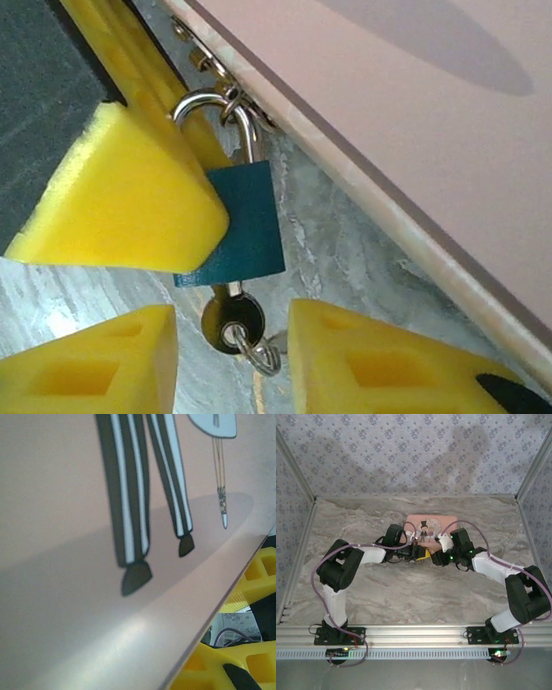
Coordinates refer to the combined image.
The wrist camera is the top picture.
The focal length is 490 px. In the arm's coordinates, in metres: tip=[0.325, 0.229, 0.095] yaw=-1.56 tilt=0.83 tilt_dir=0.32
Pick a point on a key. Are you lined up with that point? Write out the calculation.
Key: pixel (232, 319)
Spot straight below the gripper: (253, 323)
Gap right in the picture ≈ -0.004 m
Gap up in the picture ≈ 0.001 m
Picture right, in the arm's axes = (cos(yaw), sin(yaw)) = (cos(-1.56), sin(-1.56)) = (0.011, -1.000)
Picture up, in the arm's axes = (-sin(yaw), cos(yaw)) = (1.000, 0.011)
Move = gap right · picture right + gap up · picture up = -0.004 · (0.011, -1.000) + 0.001 · (1.000, 0.011) = (0.001, 0.004) m
New position = tip + move = (0.325, 0.229) + (0.001, 0.004) = (0.326, 0.233) m
Distance to move = √(0.001² + 0.004²) = 0.004 m
Lined up (within 0.02 m)? 0.004 < 0.02, so yes
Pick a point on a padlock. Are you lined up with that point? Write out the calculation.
Padlock: pixel (245, 215)
Spot straight below the gripper: (253, 323)
Gap right in the picture ≈ 0.002 m
Gap up in the picture ≈ 0.021 m
Picture right, in the arm's axes = (cos(yaw), sin(yaw)) = (cos(-1.56), sin(-1.56)) = (0.011, -1.000)
Picture up, in the arm's axes = (-sin(yaw), cos(yaw)) = (1.000, 0.011)
Move = gap right · picture right + gap up · picture up = 0.002 · (0.011, -1.000) + 0.021 · (1.000, 0.011) = (0.021, -0.002) m
New position = tip + move = (0.325, 0.229) + (0.021, -0.002) = (0.346, 0.227) m
Distance to move = √(0.021² + (-0.002)²) = 0.021 m
Lined up (within 0.02 m)? 0.021 ≥ 0.02, so no
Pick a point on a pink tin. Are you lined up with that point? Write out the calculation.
Pink tin: pixel (426, 53)
Spot straight below the gripper: (253, 323)
Gap right in the picture ≈ 0.040 m
Gap up in the picture ≈ 0.045 m
Picture right, in the arm's axes = (cos(yaw), sin(yaw)) = (cos(-1.56), sin(-1.56)) = (0.011, -1.000)
Picture up, in the arm's axes = (-sin(yaw), cos(yaw)) = (1.000, 0.011)
Move = gap right · picture right + gap up · picture up = 0.040 · (0.011, -1.000) + 0.045 · (1.000, 0.011) = (0.045, -0.040) m
New position = tip + move = (0.325, 0.229) + (0.045, -0.040) = (0.370, 0.189) m
Distance to move = √(0.045² + (-0.040)²) = 0.060 m
Lined up (within 0.02 m)? 0.060 ≥ 0.02, so no
